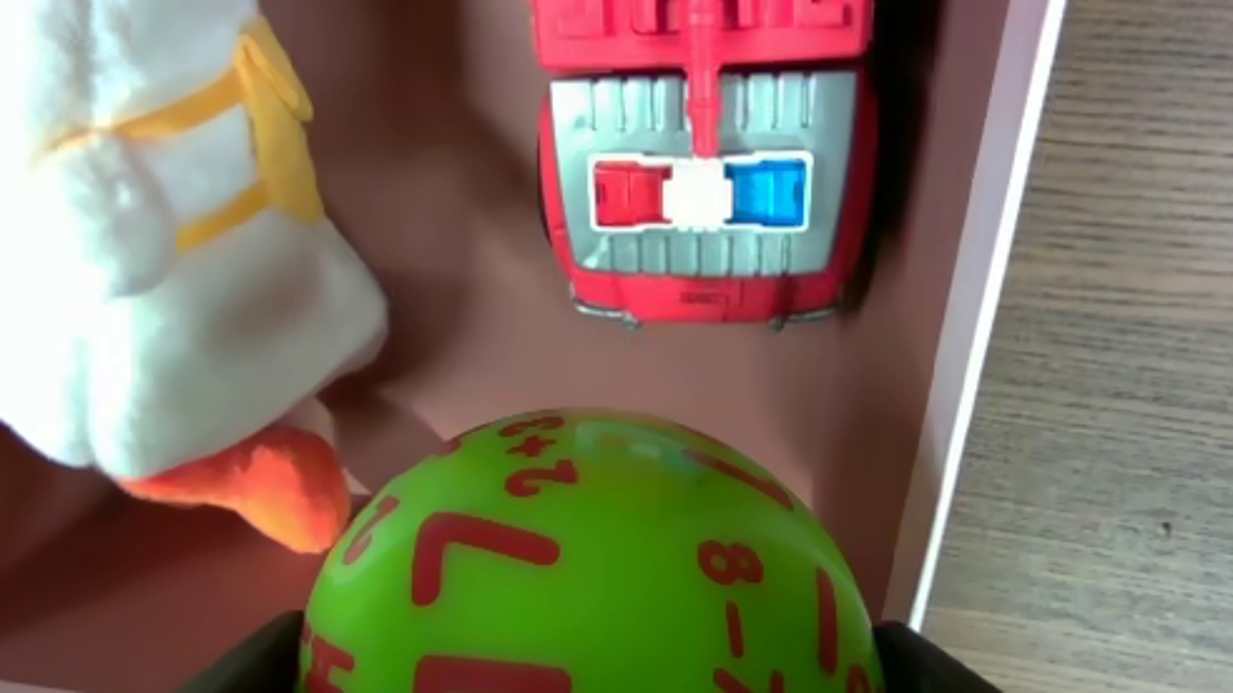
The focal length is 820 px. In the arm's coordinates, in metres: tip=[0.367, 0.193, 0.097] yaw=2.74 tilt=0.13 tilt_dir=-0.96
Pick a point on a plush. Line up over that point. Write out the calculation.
Plush: pixel (124, 279)
Going straight down, the gripper lands at: (657, 341)
Gap right in the picture ≈ -0.081 m
Gap up in the picture ≈ 0.031 m
Picture right, in the arm's axes = (cos(yaw), sin(yaw)) = (cos(2.74), sin(2.74)) = (-0.920, 0.391)
Picture up, in the arm's axes = (-sin(yaw), cos(yaw)) = (-0.391, -0.920)
Move = gap right · picture right + gap up · picture up = -0.081 · (-0.920, 0.391) + 0.031 · (-0.391, -0.920) = (0.062, -0.060) m
Target = tip + move = (0.367, 0.193) + (0.062, -0.060) = (0.429, 0.133) m
Distance to move = √(0.062² + (-0.060)²) = 0.086 m
Lined up already (within 0.02 m)? 0.086 ≥ 0.02, so no
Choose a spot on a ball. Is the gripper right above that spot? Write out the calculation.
Ball: pixel (588, 646)
Going straight down, the gripper lands at: (657, 341)
Gap right in the picture ≈ 0.001 m
Gap up in the picture ≈ 0.018 m (as if seen from straight overhead; perspective puts the point's pixel below the landing spot)
Picture right, in the arm's axes = (cos(yaw), sin(yaw)) = (cos(2.74), sin(2.74)) = (-0.920, 0.391)
Picture up, in the arm's axes = (-sin(yaw), cos(yaw)) = (-0.391, -0.920)
Move = gap right · picture right + gap up · picture up = 0.001 · (-0.920, 0.391) + 0.018 · (-0.391, -0.920) = (-0.008, -0.016) m
Target = tip + move = (0.367, 0.193) + (-0.008, -0.016) = (0.359, 0.177) m
Distance to move = √((-0.008)² + (-0.016)²) = 0.018 m
Lined up (within 0.02 m)? 0.018 < 0.02, so yes
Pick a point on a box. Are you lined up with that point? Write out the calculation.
Box: pixel (23, 598)
Going straight down, the gripper lands at: (657, 341)
Gap right in the picture ≈ -0.135 m
Gap up in the picture ≈ -0.049 m
Picture right, in the arm's axes = (cos(yaw), sin(yaw)) = (cos(2.74), sin(2.74)) = (-0.920, 0.391)
Picture up, in the arm's axes = (-sin(yaw), cos(yaw)) = (-0.391, -0.920)
Move = gap right · picture right + gap up · picture up = -0.135 · (-0.920, 0.391) + (-0.049) · (-0.391, -0.920) = (0.143, -0.008) m
Target = tip + move = (0.367, 0.193) + (0.143, -0.008) = (0.510, 0.185) m
Distance to move = √(0.143² + (-0.008)²) = 0.143 m
Lined up (within 0.02 m)? 0.143 ≥ 0.02, so no
